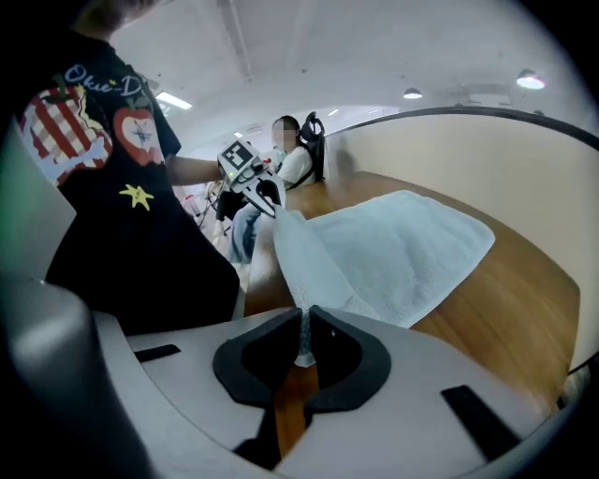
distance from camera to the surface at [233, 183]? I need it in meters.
Approximately 0.286 m
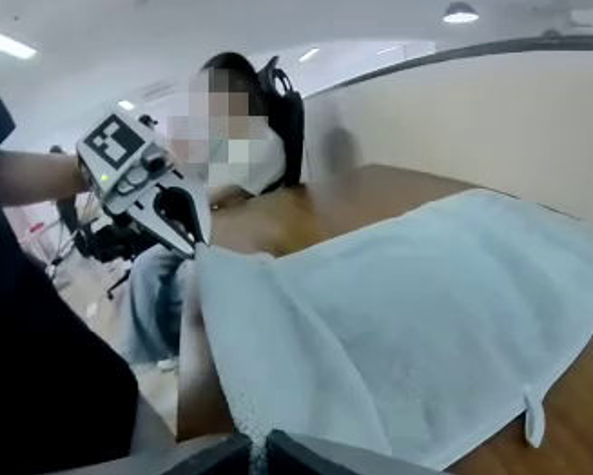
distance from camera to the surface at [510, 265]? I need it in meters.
Approximately 0.261 m
